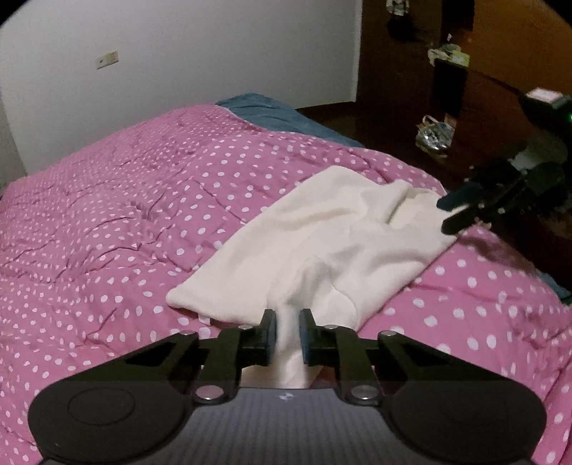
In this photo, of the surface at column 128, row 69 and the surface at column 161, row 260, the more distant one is the surface at column 128, row 69.
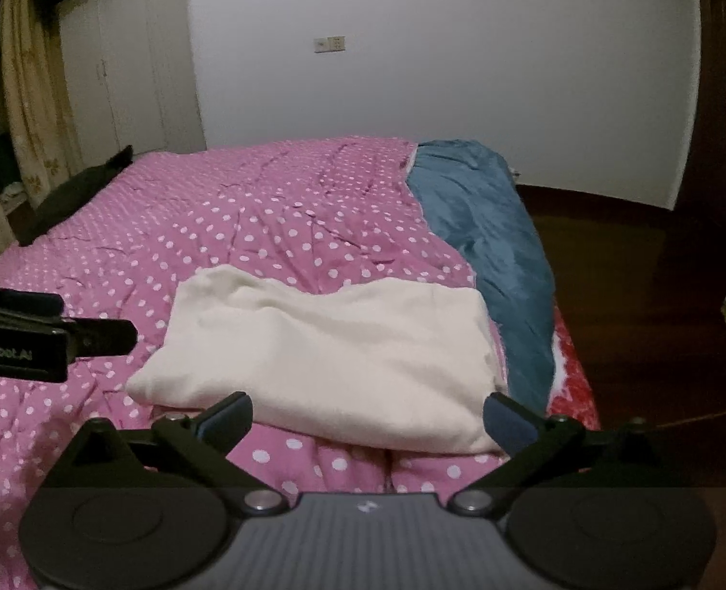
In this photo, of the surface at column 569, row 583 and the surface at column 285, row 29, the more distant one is the surface at column 285, row 29.
